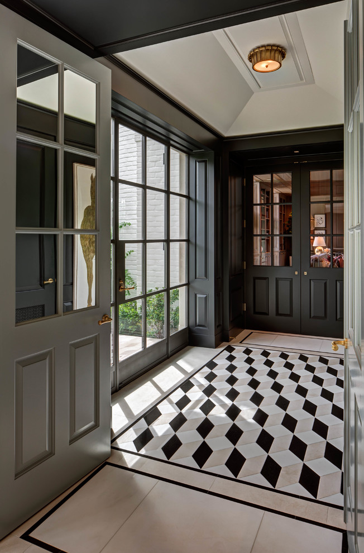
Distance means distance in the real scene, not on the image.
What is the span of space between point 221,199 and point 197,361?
6.74 feet

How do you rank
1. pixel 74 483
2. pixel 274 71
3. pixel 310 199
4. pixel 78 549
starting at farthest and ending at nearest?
1. pixel 310 199
2. pixel 274 71
3. pixel 74 483
4. pixel 78 549

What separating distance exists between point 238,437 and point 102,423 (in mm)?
926

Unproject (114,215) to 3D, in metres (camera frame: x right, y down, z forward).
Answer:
(-0.58, -0.52, 3.28)

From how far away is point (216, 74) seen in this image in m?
3.53

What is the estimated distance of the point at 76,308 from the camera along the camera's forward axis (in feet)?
6.84

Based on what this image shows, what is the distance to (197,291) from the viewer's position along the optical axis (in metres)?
4.77

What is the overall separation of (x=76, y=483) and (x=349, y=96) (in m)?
2.29

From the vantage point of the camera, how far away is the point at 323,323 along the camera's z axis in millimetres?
5254

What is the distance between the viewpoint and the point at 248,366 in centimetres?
402

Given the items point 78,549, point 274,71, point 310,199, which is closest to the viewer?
point 78,549

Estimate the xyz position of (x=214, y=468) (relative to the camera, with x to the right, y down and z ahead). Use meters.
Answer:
(0.19, 1.11, 2.24)

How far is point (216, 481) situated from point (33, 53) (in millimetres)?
2339

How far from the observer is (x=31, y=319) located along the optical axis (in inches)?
71.7

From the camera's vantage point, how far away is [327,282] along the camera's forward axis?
205 inches

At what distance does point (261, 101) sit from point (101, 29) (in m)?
2.73

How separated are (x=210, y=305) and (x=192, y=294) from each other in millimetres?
260

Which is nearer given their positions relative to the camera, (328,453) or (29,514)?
(29,514)

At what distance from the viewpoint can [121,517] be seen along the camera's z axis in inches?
72.2

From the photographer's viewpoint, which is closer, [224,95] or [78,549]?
[78,549]

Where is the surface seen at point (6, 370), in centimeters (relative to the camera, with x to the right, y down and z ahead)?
(-76, 41, 168)

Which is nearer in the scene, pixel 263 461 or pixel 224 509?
pixel 224 509

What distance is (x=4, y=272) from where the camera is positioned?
165 centimetres
